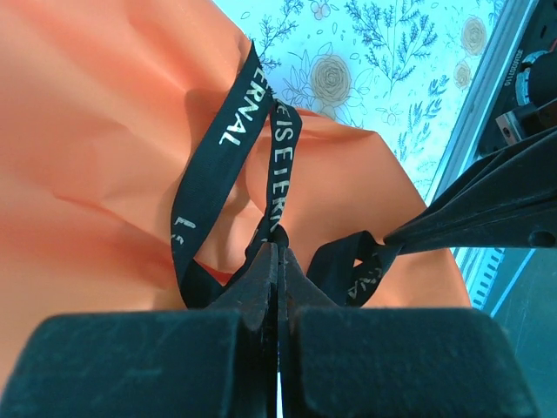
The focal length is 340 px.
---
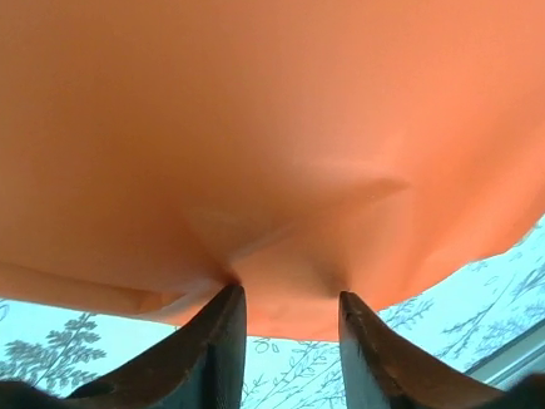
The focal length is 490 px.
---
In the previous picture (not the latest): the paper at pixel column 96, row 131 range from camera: 16.3 cm
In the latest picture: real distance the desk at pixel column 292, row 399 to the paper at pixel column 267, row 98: 15.3 cm
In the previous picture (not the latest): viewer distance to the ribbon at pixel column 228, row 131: 17.3 cm
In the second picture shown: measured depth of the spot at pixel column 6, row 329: 14.2 cm
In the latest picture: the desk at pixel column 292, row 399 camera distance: 22.5 cm
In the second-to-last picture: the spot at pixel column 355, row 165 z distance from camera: 21.6 cm
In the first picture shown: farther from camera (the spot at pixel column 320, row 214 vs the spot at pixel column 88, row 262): the spot at pixel column 320, row 214
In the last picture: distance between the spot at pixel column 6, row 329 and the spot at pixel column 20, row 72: 7.7 cm
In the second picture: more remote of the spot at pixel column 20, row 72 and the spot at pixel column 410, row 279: the spot at pixel column 410, row 279
